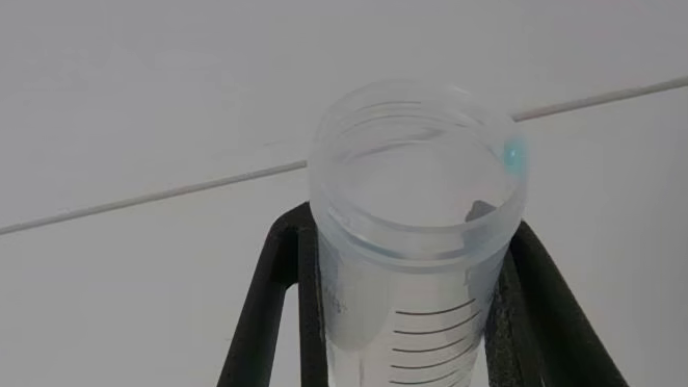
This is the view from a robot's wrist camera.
Operator: Say the depth of the spot at pixel x=129, y=53. Reply in plain English.
Robot: 20.5 in or so.
Operator: I need to know if the spot at pixel x=397, y=53 is closer than 40 in to the camera. Reply YES or NO.
Robot: YES
Operator: Range to the spot at pixel x=465, y=18? Reply in plain English.
Robot: Somewhere near 17.5 in.
Operator: Is it the case that the spot at pixel x=618, y=332 lies farther from the camera than the spot at pixel x=276, y=21? Reply YES or NO.
Robot: NO
Operator: How far does the camera sit from the spot at pixel x=632, y=239? Reply in plain English.
Robot: The camera is 13.6 in from the spot at pixel x=632, y=239.
Operator: Tell me the distance between the camera and the spot at pixel x=190, y=224. Reply in plain English.
Robot: Roughly 17.3 in.
Operator: How much is the distance from the spot at pixel x=465, y=18 to the spot at pixel x=618, y=332? Reply in plain English.
Robot: Roughly 8.8 in in a straight line.
Operator: Please determine how far apart the spot at pixel x=632, y=239 and the spot at pixel x=190, y=224 are. Reply in plain English.
Robot: My estimate is 10.5 in.
